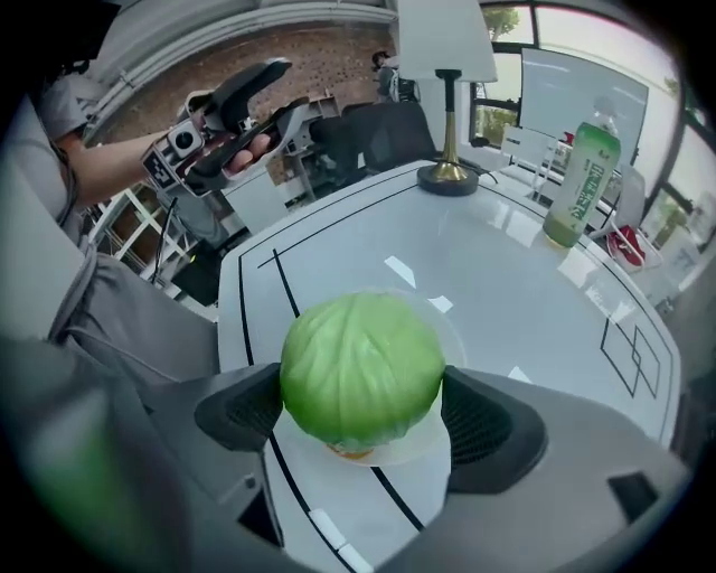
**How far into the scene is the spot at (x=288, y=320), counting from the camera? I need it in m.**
0.185 metres

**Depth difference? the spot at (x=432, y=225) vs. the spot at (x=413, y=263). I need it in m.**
0.032 metres

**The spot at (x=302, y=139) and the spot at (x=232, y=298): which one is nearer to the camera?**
The spot at (x=232, y=298)

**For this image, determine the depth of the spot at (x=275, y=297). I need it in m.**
0.211 metres

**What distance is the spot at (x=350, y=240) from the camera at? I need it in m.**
0.245 metres

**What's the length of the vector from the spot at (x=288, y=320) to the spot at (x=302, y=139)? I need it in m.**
2.549 metres

